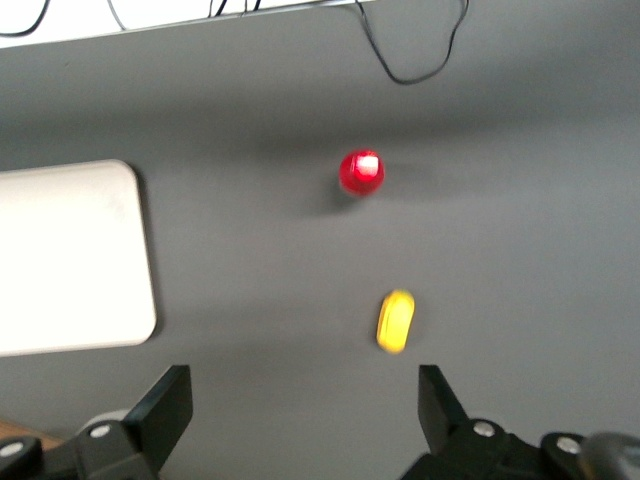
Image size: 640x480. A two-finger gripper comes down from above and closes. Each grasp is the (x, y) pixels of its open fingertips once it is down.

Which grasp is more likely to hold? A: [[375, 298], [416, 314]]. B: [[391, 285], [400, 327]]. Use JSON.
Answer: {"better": "A", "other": "finger_hits_object"}

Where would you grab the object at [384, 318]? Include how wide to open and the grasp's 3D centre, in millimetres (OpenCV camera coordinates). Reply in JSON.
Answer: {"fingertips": [[372, 313], [412, 322]], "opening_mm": 60, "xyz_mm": [97, 110, 550]}

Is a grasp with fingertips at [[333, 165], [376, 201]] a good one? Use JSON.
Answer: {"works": false, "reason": "slips"}

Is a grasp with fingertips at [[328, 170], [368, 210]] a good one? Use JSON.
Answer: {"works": false, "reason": "slips"}

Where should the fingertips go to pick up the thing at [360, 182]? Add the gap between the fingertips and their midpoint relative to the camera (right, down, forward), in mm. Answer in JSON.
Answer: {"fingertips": [[342, 155], [384, 193]], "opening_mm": 58, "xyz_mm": [39, -67, 392]}

